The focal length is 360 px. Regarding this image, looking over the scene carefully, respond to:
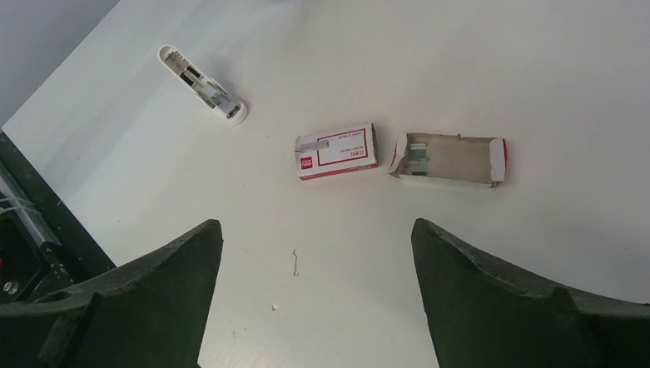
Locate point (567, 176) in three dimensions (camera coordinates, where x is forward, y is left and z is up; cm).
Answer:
(24.1, -16.3, 0.5)

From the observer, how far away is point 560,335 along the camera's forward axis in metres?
0.06

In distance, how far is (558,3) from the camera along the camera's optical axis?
30.3cm

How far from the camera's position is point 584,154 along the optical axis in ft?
0.80

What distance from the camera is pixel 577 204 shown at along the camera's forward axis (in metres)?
0.23

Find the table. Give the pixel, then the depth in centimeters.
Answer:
[506,68], 29.3 centimeters

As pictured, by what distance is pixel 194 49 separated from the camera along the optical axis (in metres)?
0.47

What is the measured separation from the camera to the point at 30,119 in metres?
0.54

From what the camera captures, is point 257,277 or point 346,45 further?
point 346,45

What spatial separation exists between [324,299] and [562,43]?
0.900ft

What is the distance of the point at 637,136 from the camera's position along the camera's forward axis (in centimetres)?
23.6

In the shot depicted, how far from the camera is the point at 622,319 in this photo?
4.7cm

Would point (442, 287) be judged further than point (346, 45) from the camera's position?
No

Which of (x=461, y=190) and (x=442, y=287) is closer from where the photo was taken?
(x=442, y=287)

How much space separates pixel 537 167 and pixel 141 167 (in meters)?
0.38

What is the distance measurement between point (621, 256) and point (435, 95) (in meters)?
0.17

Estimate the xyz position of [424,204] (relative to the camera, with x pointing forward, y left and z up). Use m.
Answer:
(0.267, -0.074, -0.015)

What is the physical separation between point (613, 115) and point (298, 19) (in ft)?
1.05
